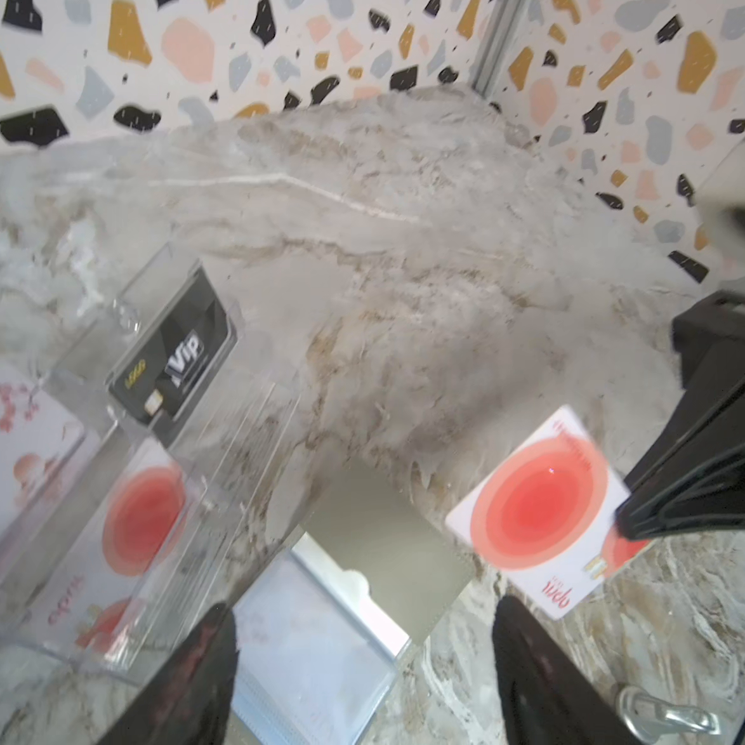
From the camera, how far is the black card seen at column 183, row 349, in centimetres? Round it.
I'd estimate 26 cm.
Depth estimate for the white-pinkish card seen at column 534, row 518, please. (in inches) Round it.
It's about 6 in away.
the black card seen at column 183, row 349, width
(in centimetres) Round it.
5 cm wide.
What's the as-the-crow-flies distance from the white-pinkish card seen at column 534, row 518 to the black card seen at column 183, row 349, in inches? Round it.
Looks like 8 in.
